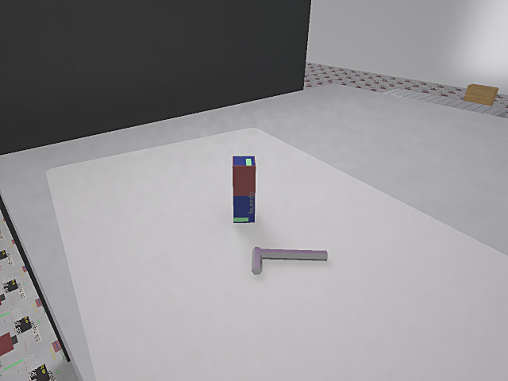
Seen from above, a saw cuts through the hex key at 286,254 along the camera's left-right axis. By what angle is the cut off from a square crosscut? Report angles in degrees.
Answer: 89
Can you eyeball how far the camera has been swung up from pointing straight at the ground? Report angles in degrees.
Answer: 60
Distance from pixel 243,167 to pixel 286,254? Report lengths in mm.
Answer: 95
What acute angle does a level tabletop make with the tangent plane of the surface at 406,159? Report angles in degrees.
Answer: 0
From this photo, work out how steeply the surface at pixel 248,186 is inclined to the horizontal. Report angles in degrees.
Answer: 90
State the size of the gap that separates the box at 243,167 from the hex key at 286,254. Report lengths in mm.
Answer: 51
